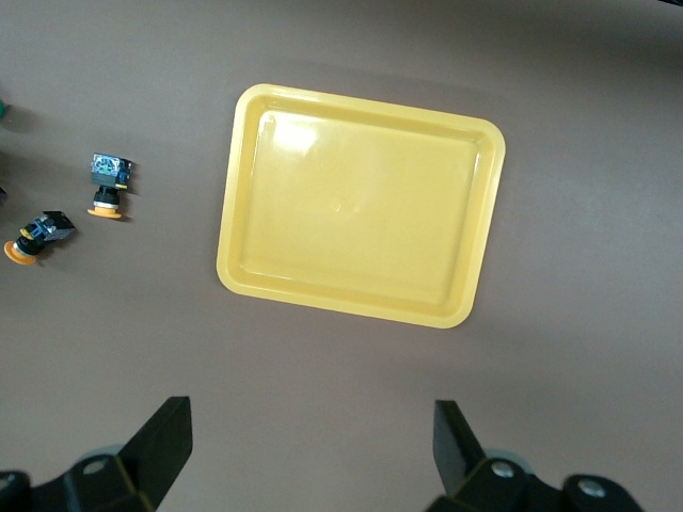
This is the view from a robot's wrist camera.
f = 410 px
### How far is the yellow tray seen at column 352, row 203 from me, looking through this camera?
approx. 54.3cm

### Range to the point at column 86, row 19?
approx. 52.5cm

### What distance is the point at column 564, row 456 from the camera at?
approx. 57.7cm

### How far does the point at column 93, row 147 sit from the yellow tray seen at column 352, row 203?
approx. 35.5cm

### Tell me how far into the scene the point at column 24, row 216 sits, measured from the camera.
approx. 56.4cm

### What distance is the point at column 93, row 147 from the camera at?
approx. 54.8cm

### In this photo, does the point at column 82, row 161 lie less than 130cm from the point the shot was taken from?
yes

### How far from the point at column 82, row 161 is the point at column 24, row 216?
approx. 11.6cm

